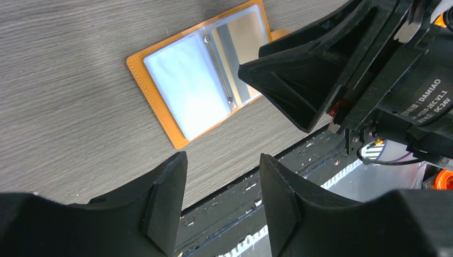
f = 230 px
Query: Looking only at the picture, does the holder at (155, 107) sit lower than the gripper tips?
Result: no
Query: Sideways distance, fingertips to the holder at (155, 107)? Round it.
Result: left by 7 centimeters
